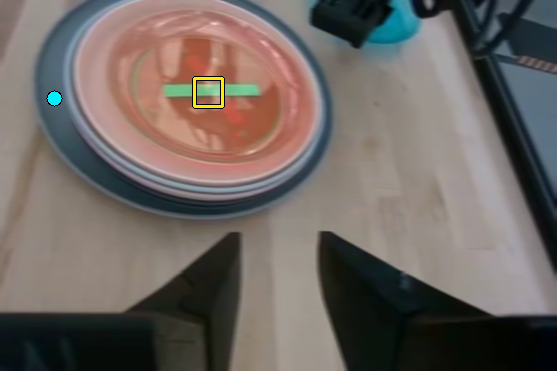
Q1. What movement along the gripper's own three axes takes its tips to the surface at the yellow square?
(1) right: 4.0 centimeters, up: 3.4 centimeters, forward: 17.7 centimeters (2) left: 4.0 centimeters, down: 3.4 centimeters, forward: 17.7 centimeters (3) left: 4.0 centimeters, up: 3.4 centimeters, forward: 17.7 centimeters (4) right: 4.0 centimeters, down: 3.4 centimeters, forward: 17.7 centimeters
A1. (3) left: 4.0 centimeters, up: 3.4 centimeters, forward: 17.7 centimeters

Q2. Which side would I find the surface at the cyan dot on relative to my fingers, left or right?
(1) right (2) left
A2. (2) left

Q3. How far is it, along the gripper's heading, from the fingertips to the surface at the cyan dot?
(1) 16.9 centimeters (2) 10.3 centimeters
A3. (1) 16.9 centimeters

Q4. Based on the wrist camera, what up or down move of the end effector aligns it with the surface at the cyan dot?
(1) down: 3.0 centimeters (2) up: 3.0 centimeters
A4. (2) up: 3.0 centimeters

